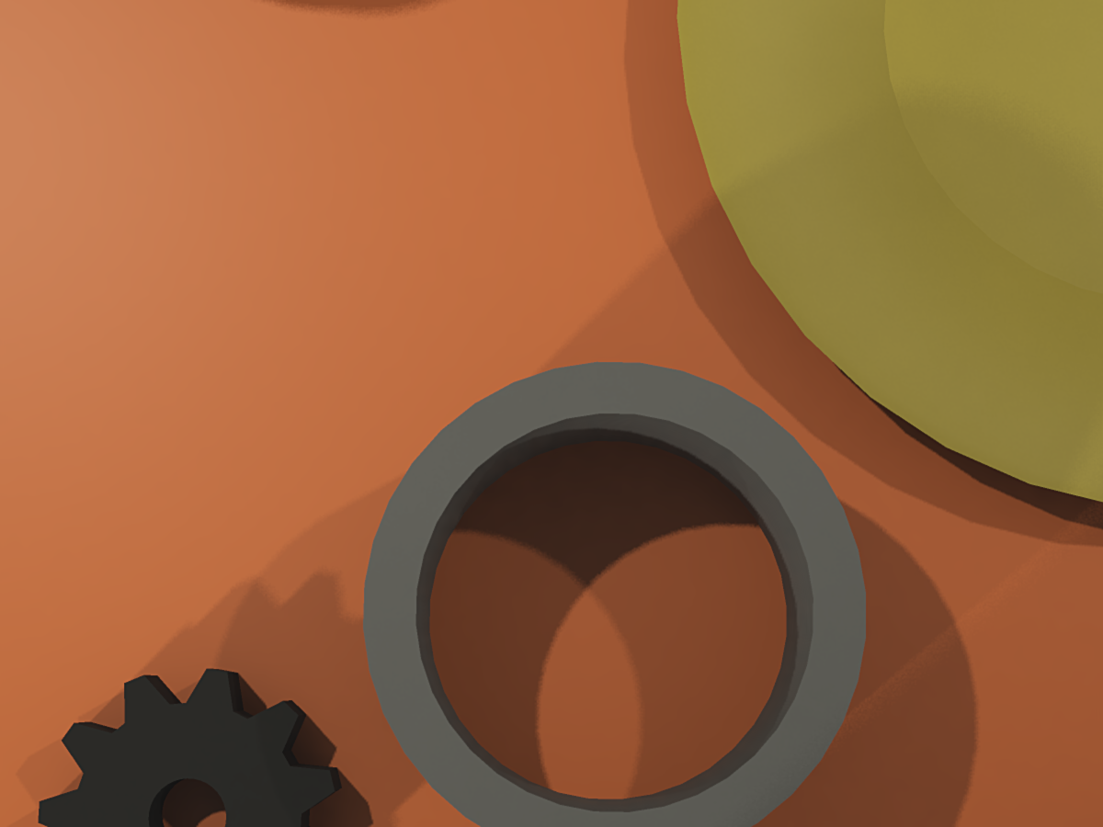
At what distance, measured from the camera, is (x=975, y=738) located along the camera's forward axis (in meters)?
0.462

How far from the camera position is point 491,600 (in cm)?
46.6

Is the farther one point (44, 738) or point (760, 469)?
point (44, 738)

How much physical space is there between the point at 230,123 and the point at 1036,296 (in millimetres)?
178

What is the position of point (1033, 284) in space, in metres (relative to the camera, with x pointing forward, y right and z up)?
(0.469, 0.103, 0.028)

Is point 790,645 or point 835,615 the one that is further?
point 790,645

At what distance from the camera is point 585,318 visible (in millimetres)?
473

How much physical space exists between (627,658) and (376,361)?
8.3cm

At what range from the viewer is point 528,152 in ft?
1.568

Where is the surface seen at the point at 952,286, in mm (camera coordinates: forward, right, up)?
(464, 85, 27)

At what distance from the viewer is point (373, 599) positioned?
1.371 feet

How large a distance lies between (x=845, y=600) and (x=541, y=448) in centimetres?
7.7

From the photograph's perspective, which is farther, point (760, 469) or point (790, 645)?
point (790, 645)

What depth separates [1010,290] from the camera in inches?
18.39

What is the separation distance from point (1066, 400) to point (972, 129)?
6.3 centimetres

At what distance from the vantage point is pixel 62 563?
0.467 metres

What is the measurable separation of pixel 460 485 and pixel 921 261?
0.115 m

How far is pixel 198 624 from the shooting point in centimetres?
46.5

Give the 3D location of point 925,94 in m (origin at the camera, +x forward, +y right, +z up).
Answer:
(0.475, 0.081, 0.069)

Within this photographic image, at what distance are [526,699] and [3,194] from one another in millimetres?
158

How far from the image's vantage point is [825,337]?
456mm
